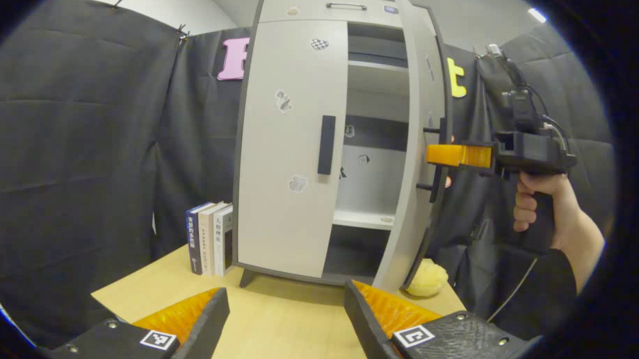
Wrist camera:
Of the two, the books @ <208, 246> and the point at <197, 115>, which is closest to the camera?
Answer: The books @ <208, 246> sits closer.
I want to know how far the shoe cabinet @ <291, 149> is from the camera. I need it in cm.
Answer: 53.3 cm from the camera.
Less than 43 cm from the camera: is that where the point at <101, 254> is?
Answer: no
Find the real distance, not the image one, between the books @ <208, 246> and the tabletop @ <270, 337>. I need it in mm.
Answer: I'd say 406 mm.
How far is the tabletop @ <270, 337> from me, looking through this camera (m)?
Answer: 0.431 m.
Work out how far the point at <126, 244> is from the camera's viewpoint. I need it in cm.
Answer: Roughly 74.8 cm from the viewpoint.
